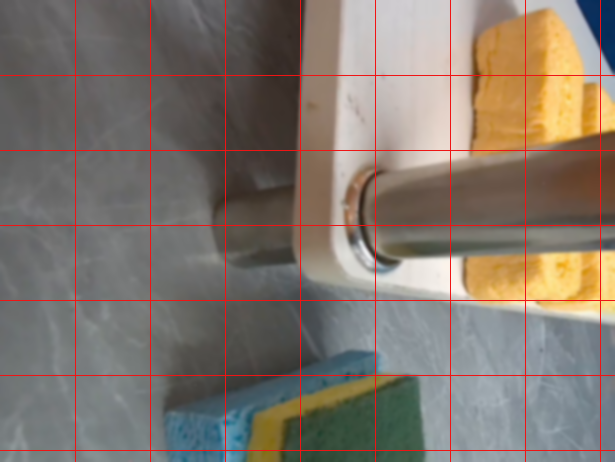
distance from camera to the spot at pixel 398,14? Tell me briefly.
Estimated at 174 mm.
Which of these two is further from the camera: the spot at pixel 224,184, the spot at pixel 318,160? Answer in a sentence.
The spot at pixel 224,184 is more distant.
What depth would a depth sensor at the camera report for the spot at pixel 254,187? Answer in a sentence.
Its depth is about 212 mm.
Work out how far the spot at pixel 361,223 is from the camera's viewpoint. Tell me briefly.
Depth: 151 mm.
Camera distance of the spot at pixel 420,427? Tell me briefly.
185 mm, roughly.
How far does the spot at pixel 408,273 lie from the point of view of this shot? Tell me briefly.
Approximately 167 mm.
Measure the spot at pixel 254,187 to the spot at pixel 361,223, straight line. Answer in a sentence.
My estimate is 71 mm.
